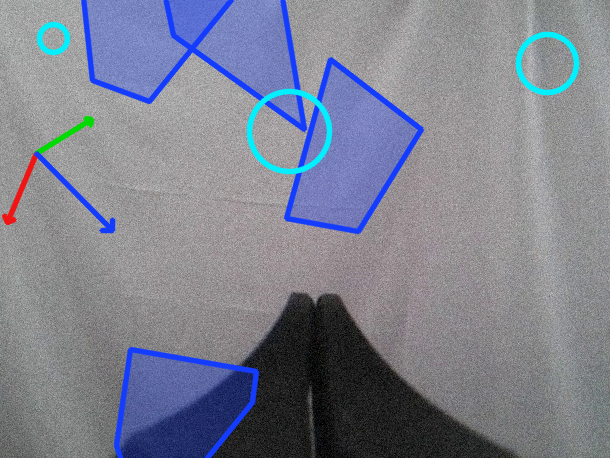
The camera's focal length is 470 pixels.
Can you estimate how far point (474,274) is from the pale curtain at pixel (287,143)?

They're about 0.512 meters apart.

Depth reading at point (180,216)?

The depth is 1.088 meters.

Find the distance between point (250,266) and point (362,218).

About 0.285 meters.

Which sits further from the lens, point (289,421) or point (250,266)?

Point (250,266) is the farther one.

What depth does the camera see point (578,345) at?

1.020 meters from the camera.

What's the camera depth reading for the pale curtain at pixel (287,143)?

Depth: 1.071 meters.

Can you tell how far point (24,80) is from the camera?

It's 1.054 meters away.

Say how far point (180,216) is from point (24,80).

It's about 0.453 meters.

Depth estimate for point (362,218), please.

1.080 meters from the camera.

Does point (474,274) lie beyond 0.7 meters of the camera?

Yes.

